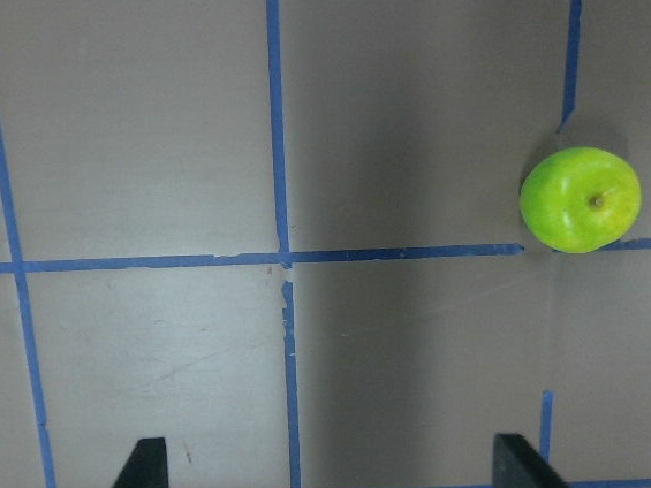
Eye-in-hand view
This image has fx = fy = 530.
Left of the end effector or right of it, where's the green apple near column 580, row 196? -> right
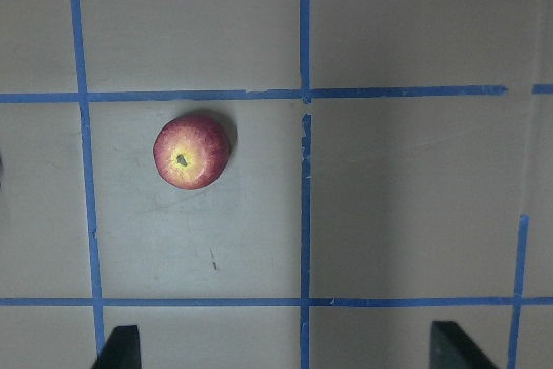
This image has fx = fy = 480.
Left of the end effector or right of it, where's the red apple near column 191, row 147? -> left
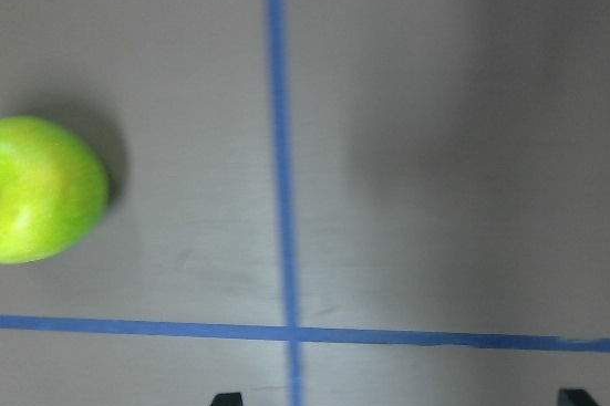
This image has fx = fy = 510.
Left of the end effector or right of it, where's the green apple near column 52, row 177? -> left
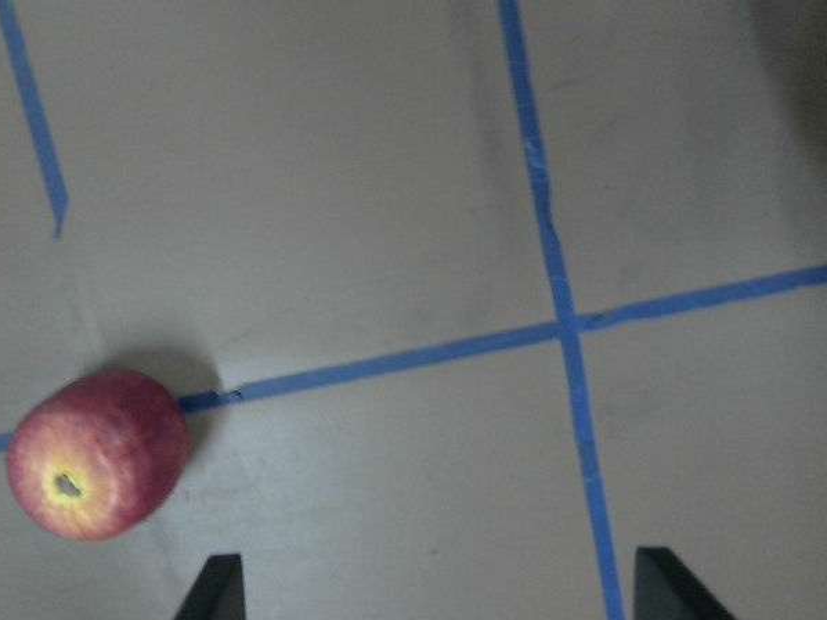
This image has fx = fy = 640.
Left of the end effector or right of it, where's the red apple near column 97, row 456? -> left
